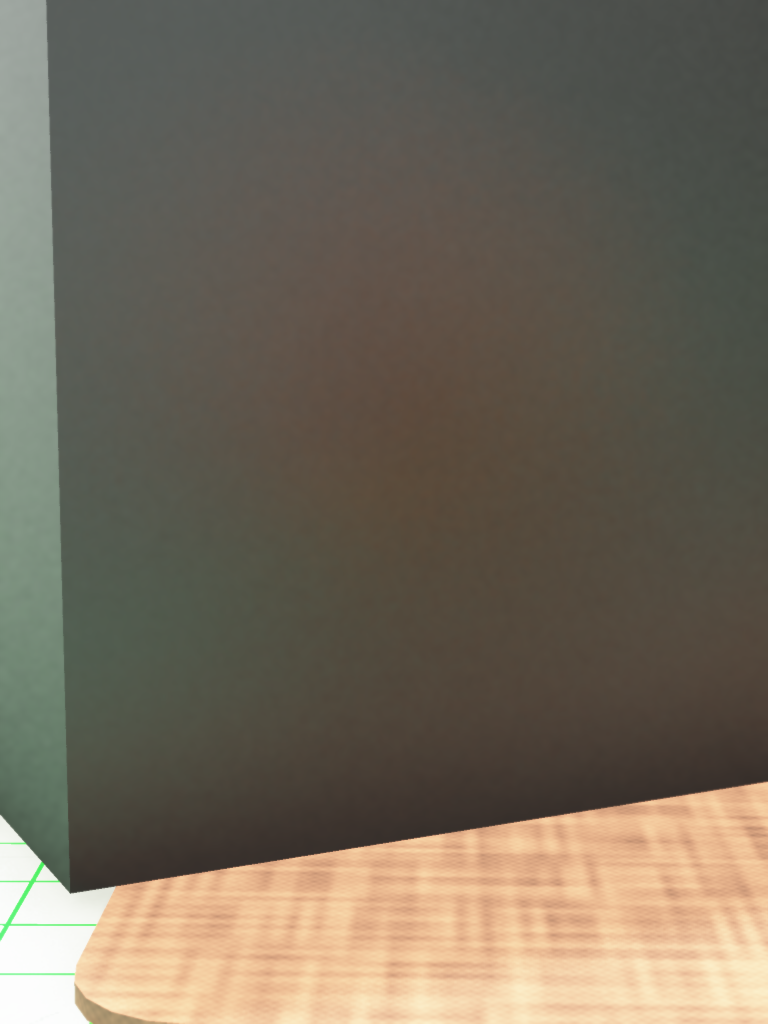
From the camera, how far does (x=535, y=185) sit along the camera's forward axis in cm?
23.7

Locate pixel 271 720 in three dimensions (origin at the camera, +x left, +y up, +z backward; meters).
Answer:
(0.014, -0.027, -0.231)

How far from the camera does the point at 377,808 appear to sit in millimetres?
239

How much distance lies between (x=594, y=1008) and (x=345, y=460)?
0.252 ft

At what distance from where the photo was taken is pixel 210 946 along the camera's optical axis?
8.08 inches

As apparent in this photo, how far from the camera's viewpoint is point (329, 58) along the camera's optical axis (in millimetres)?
222

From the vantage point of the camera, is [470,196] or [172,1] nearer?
[172,1]

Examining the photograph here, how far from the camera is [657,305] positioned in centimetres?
24.8

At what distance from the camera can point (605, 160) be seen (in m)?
0.24

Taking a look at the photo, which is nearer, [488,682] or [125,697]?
[125,697]

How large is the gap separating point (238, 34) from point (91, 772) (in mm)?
91

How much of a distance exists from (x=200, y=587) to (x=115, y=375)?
2.9 centimetres

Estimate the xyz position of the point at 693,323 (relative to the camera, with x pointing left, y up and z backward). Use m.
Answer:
(-0.043, 0.026, -0.251)

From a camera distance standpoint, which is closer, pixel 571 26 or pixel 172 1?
pixel 172 1

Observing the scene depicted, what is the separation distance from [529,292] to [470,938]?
0.278 feet

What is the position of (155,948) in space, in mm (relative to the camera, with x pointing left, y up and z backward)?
(26, -49, -205)

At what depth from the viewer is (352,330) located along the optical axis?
22.9 centimetres

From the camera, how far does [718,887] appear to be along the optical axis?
0.735ft

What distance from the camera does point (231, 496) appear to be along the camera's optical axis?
0.736ft

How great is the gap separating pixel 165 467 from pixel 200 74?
0.155 feet

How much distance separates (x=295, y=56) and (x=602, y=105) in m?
0.04
